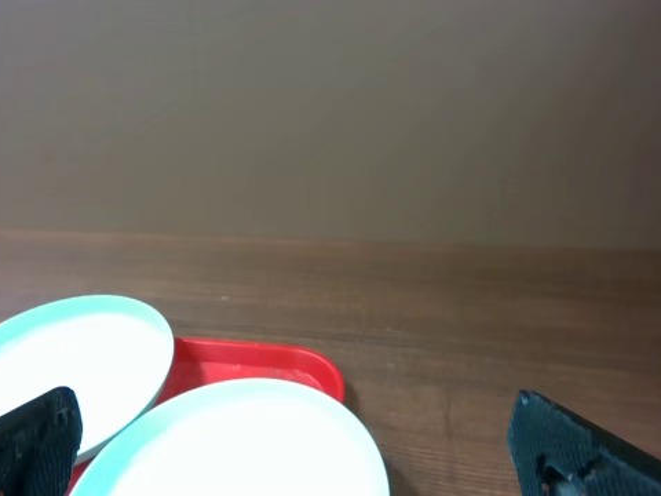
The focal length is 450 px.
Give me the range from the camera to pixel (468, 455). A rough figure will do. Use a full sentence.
The estimated depth of pixel (468, 455) from the camera is 31 centimeters.
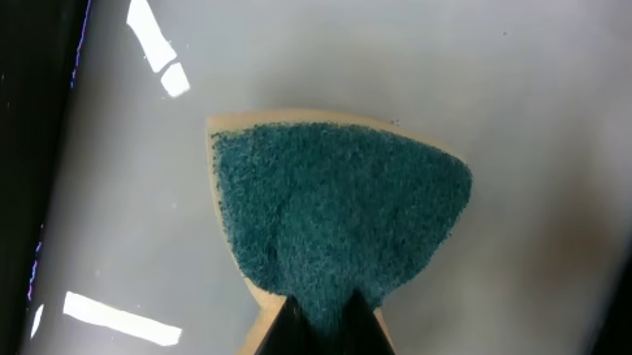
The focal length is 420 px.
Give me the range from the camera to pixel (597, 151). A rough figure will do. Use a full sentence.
The estimated depth of pixel (597, 151) from the camera is 12 centimeters.
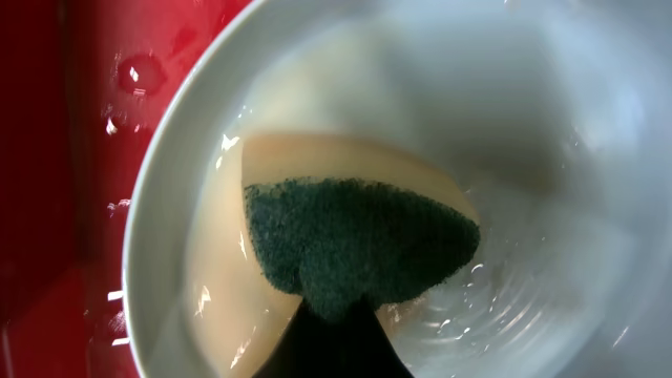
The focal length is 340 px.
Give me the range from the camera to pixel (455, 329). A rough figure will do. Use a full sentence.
The estimated depth of pixel (455, 329) from the camera is 12 centimeters.
